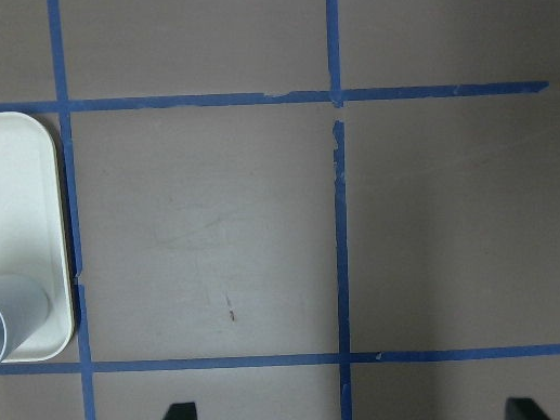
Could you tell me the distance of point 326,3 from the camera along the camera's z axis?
1.431 ft

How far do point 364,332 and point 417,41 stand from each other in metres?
0.263

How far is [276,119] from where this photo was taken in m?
0.446

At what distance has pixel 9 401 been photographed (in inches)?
18.93

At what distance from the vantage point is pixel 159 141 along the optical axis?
1.488ft

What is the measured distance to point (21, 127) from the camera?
1.496ft

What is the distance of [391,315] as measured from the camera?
0.454 m

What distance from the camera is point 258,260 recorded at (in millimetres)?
457

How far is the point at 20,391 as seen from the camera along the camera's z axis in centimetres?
47.9

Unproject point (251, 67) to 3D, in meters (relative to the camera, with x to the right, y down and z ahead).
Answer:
(-0.024, -0.123, 0.444)

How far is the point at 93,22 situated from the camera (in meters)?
0.449

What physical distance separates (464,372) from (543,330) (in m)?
0.083

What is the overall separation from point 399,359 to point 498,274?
121mm

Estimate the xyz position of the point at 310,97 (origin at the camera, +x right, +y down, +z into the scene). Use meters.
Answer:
(0.027, -0.098, 0.443)

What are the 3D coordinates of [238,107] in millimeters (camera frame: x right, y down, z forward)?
(-36, -89, 447)

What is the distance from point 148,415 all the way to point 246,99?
12.09 inches

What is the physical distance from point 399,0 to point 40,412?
1.634 feet

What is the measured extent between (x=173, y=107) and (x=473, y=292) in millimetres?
316
